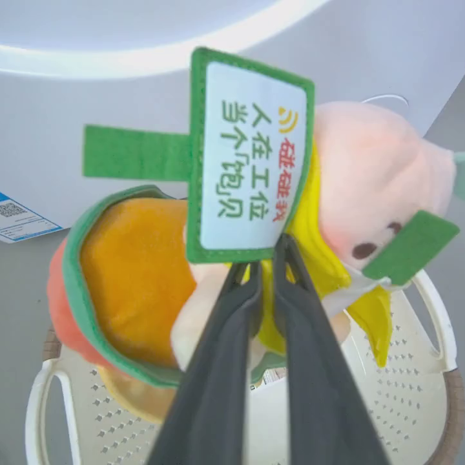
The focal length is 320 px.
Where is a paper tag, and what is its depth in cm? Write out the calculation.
Pixel: (250, 128)
Edge pixels: (247, 261), (253, 62)
Span in the image = √((253 − 247)² + (261 − 62)²) = 199 px
Physical span ≈ 5.2 cm
Depth = focal length × physical span / span in the image = 320 × 5.2 / 199 = 8.4 cm
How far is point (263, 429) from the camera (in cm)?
33.6
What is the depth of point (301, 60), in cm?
28.0
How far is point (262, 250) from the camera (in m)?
0.09
